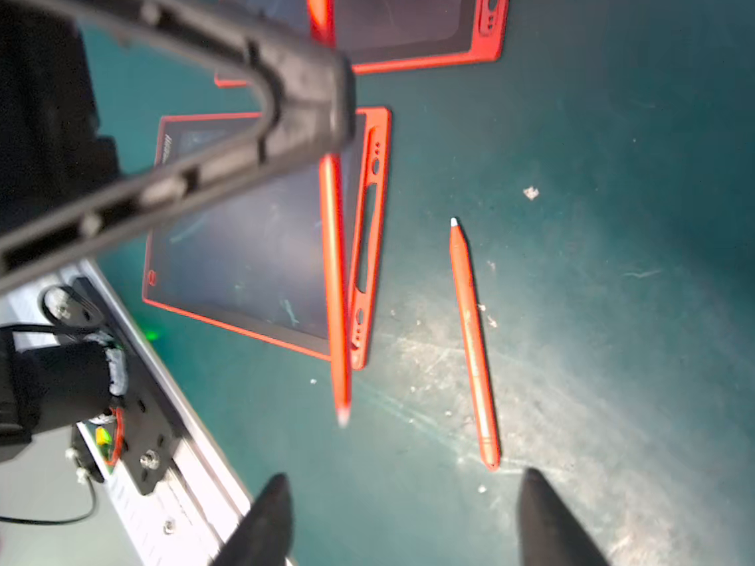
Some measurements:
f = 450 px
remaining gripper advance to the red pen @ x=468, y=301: 133mm
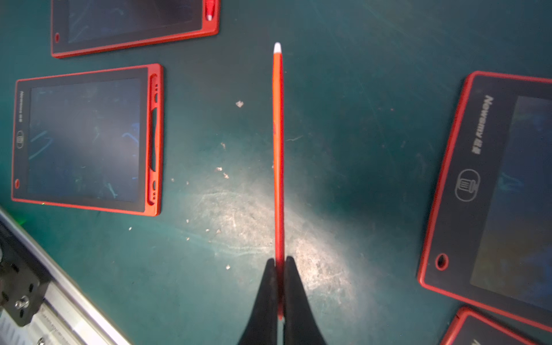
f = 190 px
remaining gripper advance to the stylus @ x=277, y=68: 37mm
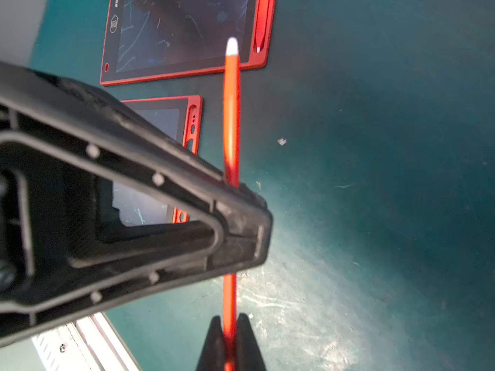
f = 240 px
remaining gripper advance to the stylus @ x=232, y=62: 29mm
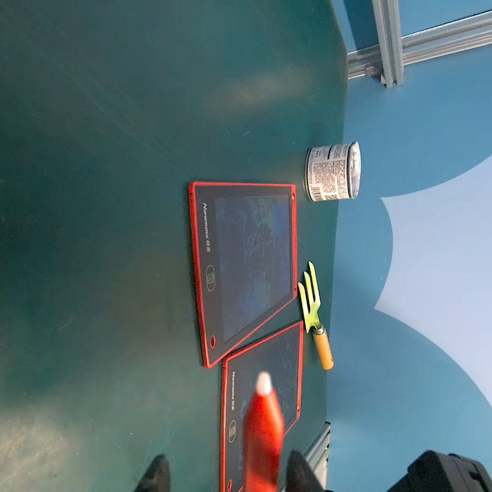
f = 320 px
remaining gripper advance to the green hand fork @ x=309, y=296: 363mm
